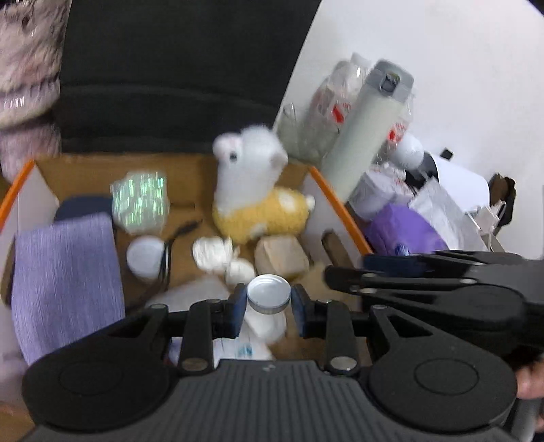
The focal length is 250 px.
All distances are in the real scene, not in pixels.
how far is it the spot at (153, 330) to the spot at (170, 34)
About 245 mm.
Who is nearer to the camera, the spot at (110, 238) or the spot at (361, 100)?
The spot at (110, 238).
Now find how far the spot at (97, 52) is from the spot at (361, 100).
About 313 mm.
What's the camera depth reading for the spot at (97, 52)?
About 157 mm.
